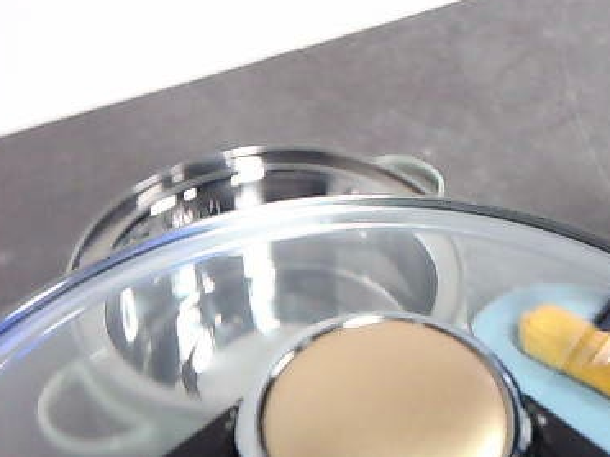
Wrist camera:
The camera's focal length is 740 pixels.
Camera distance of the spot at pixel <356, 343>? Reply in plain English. Roughly 11.0 centimetres.
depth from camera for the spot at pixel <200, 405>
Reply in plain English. The spot at pixel <200, 405> sits about 17.8 centimetres away.
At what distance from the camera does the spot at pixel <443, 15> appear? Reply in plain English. It's about 102.6 centimetres away.
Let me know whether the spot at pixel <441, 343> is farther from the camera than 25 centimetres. no
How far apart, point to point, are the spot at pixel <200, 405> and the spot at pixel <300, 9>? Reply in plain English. The distance is about 84.0 centimetres.
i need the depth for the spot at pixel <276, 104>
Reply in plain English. 86.7 centimetres from the camera.
